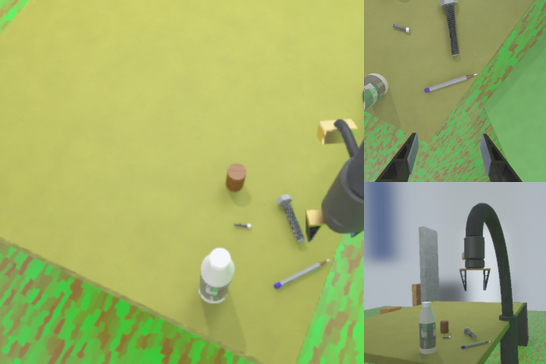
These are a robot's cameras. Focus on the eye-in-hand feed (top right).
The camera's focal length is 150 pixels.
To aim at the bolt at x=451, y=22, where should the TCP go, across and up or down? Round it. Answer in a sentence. Shift 0.00 meters to the right and 0.11 meters up.
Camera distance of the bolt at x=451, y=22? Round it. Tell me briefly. Depth: 0.24 meters.
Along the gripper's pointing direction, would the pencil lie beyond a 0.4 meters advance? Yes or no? no
